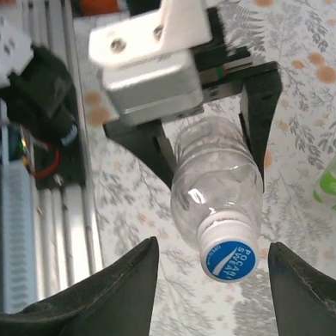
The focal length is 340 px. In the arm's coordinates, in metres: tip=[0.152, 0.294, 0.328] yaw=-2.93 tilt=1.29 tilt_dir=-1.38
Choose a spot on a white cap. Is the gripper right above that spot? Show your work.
White cap: pixel (228, 256)
Going straight down, the gripper lands at: (212, 256)
Offset right in the image ≈ 0.008 m
Offset up in the image ≈ 0.001 m
Image right, in the arm's axes = (cos(yaw), sin(yaw)) = (cos(-2.93), sin(-2.93)) = (-0.978, -0.210)
Image up, in the arm's axes = (-sin(yaw), cos(yaw)) = (0.210, -0.978)
Move = offset right × image right + offset up × image up = 0.008 × (-0.978, -0.210) + 0.001 × (0.210, -0.978) = (-0.008, -0.003) m
New position = tip + move = (0.152, 0.294) + (-0.008, -0.003) = (0.144, 0.291) m
Length of the move = √((-0.008)² + (-0.003)²) = 0.009 m
Lined up (within 0.02 m)? 0.009 < 0.02, so yes
